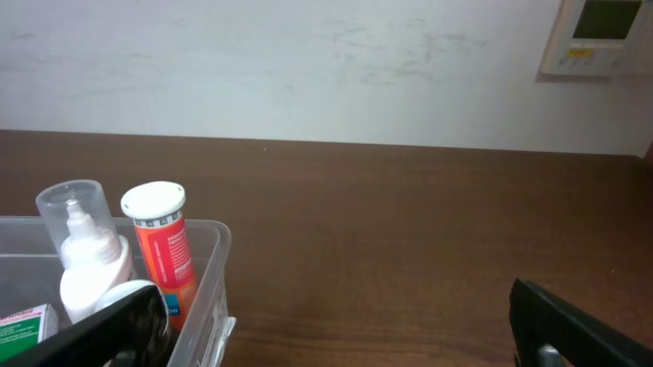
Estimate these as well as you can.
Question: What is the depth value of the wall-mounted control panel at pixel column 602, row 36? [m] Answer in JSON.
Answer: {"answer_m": 0.524}

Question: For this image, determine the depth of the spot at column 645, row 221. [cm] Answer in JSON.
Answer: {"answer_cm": 43.1}

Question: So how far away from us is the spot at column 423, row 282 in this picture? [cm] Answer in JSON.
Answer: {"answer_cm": 32.8}

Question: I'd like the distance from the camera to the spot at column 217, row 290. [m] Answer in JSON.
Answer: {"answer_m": 0.208}

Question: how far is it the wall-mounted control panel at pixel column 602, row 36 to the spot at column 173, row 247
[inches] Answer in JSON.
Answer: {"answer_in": 26.9}

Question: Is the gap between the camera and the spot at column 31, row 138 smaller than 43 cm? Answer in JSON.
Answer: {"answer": false}

